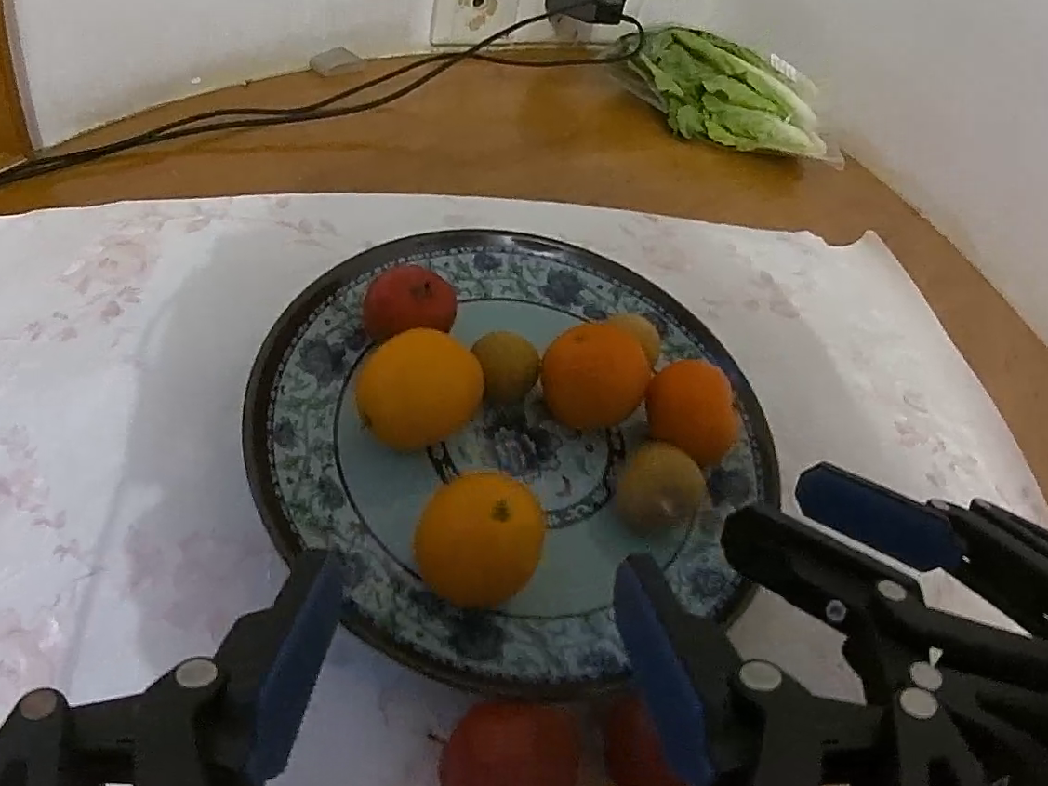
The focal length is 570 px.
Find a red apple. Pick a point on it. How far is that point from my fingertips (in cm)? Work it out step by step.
Where the fingertips would meet: at (471, 564), depth ≈ 13.1 cm
Red apple: at (406, 298), depth ≈ 17.5 cm
Ahead = object depth − fingertip depth = 17.5 − 13.1 = 4.4 cm
Right of the fingertips ≈ -2.0 cm
Down from the fingertips ≈ -7.2 cm
Distance = √(ahead² + right² + down²) = √(4.4² + (-2.0)² + (-7.2)²) = 8.7 cm
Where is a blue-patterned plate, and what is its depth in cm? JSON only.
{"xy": [324, 483], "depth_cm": 15.9}
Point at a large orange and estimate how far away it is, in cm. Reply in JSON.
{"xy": [691, 398], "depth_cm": 16.8}
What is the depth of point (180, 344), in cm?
19.1
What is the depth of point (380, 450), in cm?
17.2
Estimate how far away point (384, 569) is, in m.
0.148
